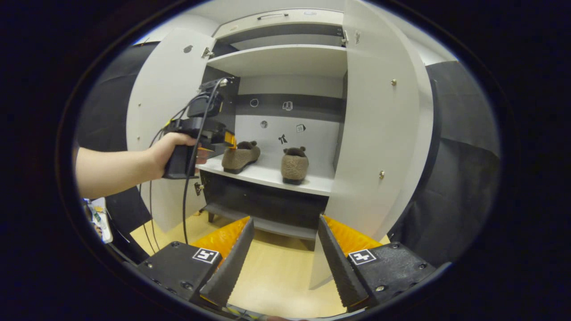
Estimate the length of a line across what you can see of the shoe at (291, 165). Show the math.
Real size ~ 7.2 cm
Edges: (281, 165), (308, 165)
Size in the image = 308 - 281 = 27 px
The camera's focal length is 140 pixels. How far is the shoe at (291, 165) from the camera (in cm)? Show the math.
Distance from the camera = focal length * real size / size in the image = 140 * 7.2 / 27 = 37.3 cm
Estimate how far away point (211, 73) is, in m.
0.400
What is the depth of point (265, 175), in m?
0.438
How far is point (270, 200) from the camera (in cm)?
61.0
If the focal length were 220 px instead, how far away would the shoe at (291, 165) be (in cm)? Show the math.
Distance from the camera = focal length * real size / size in the image = 220 * 7.2 / 27 = 58.7 cm
